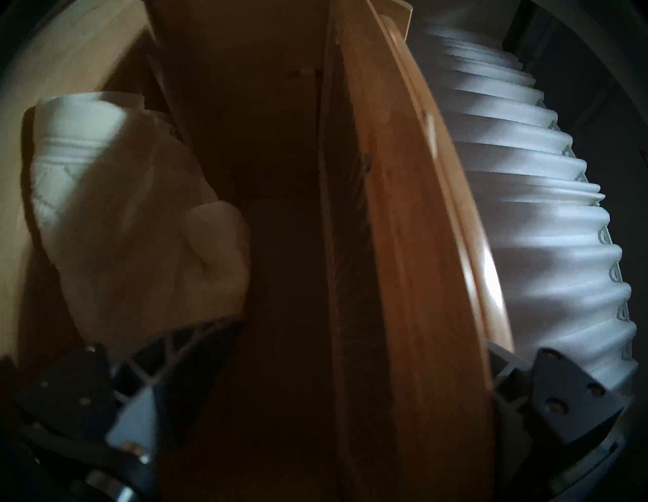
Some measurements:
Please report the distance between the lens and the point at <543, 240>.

approx. 109.6 centimetres

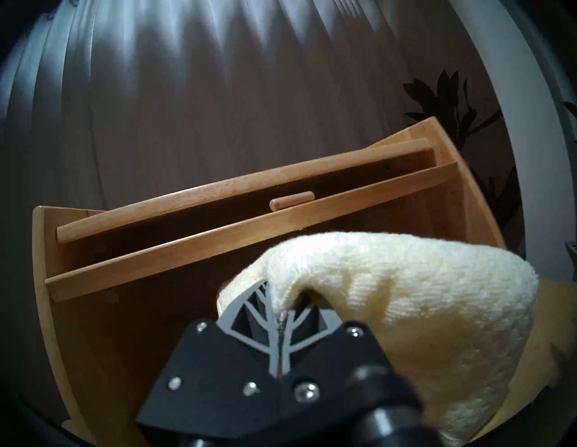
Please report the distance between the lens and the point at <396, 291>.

approx. 9.4 centimetres

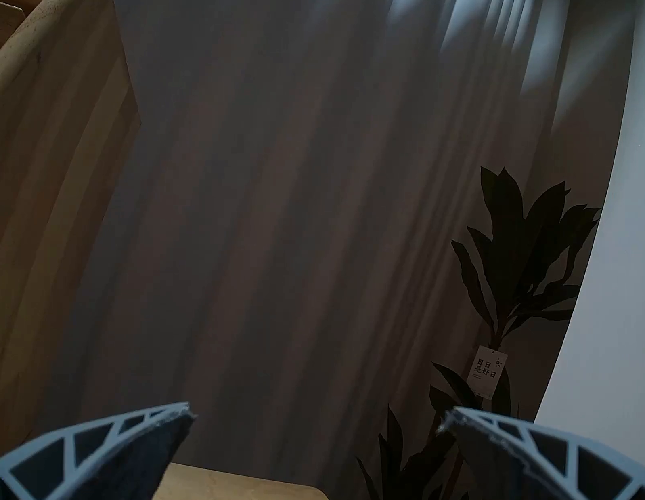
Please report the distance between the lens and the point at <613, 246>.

approx. 55.9 centimetres

